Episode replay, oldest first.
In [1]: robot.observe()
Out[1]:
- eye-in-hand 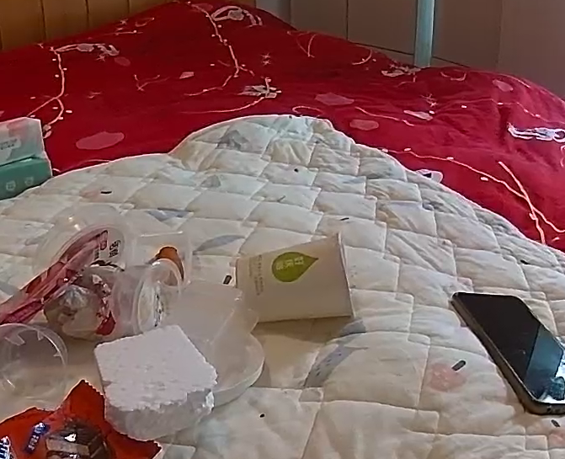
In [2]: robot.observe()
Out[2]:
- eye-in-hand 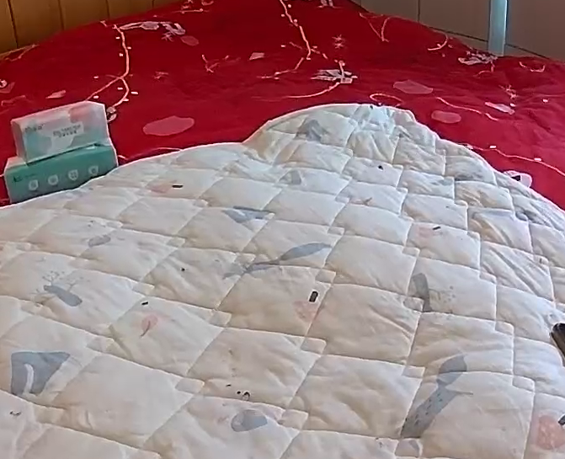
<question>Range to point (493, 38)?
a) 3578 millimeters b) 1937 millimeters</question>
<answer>b)</answer>
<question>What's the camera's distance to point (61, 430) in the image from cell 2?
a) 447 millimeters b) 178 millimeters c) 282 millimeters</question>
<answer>c)</answer>
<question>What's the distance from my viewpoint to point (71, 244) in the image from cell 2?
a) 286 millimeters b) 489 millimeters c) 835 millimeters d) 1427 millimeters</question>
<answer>b)</answer>
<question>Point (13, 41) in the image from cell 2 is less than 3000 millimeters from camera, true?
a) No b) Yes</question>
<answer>b)</answer>
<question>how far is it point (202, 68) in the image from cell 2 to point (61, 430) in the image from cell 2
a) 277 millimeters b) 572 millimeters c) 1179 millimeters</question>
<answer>c)</answer>
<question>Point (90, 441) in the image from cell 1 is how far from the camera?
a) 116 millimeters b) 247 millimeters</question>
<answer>b)</answer>
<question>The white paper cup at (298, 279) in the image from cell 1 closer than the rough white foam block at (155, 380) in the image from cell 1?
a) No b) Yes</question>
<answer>a)</answer>
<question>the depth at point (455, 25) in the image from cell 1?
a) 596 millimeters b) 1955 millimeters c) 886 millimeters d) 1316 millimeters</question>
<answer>b)</answer>
